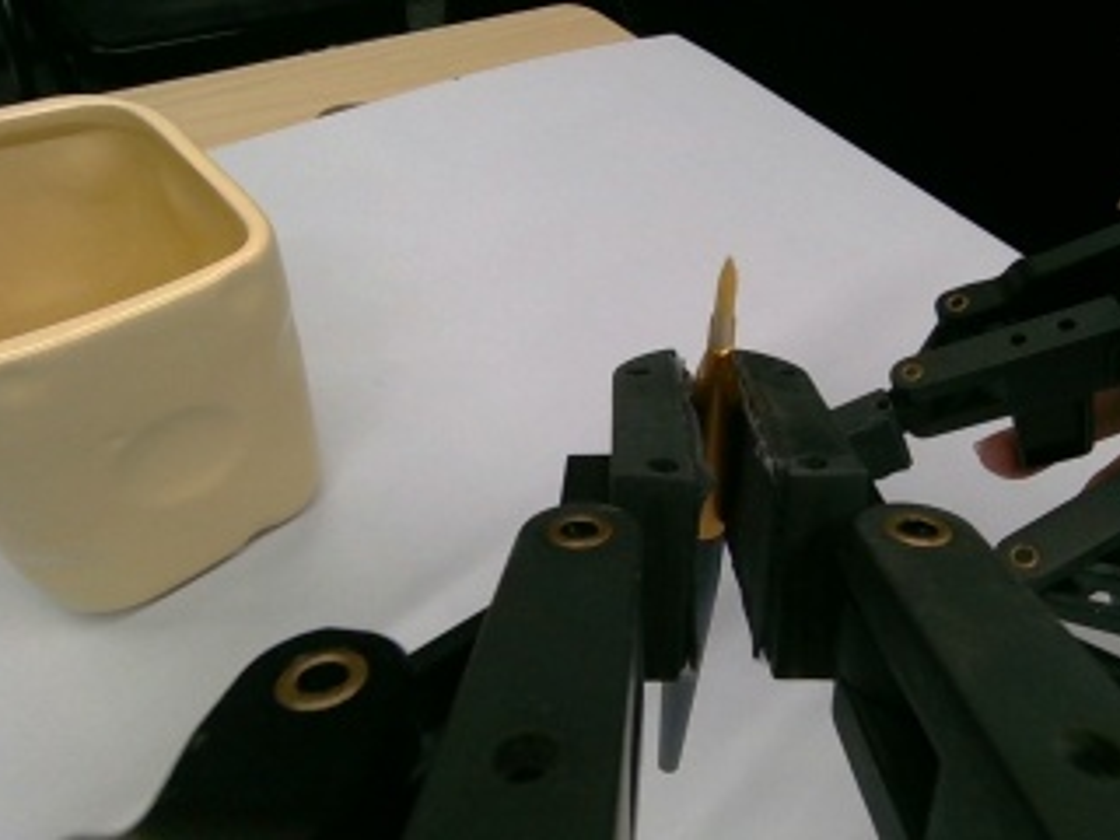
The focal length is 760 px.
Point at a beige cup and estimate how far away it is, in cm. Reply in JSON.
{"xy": [117, 421], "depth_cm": 17.0}
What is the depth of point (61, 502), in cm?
17.3
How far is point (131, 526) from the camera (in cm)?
19.3
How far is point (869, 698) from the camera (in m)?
0.078
